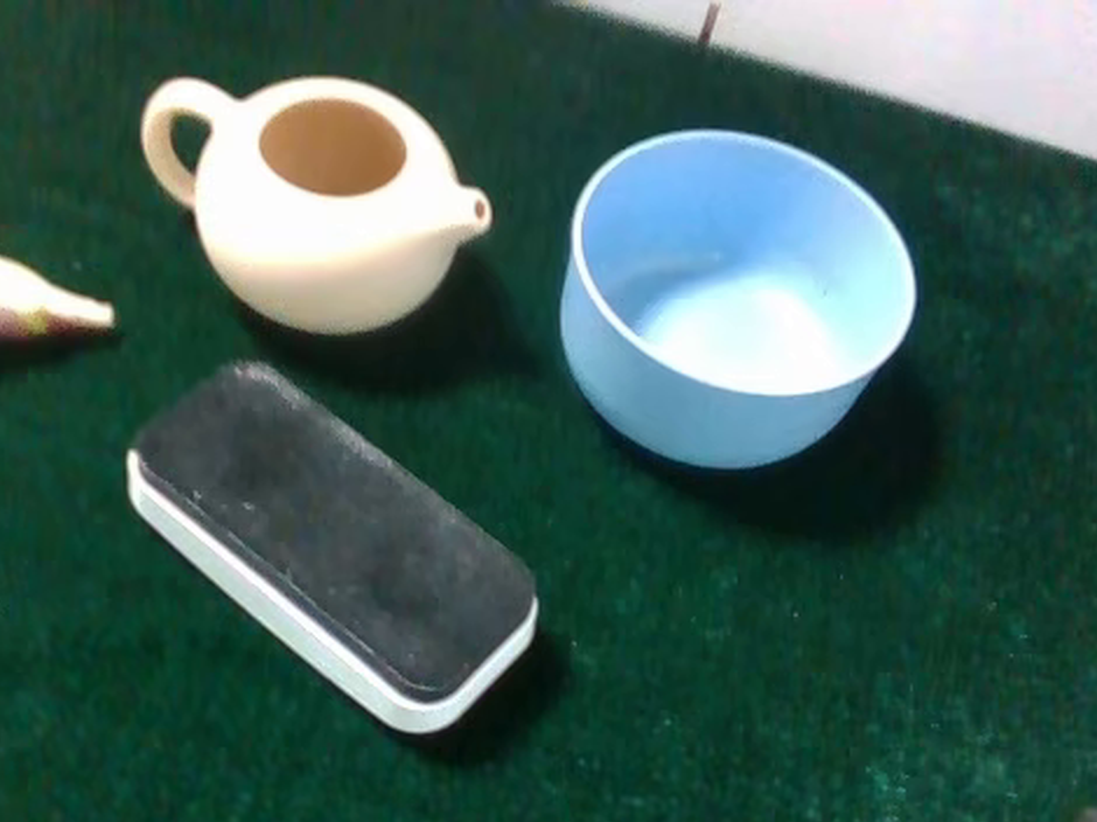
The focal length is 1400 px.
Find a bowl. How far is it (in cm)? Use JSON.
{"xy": [738, 297], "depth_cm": 51.8}
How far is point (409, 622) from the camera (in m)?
0.395
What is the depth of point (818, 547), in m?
0.466
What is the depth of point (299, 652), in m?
0.417
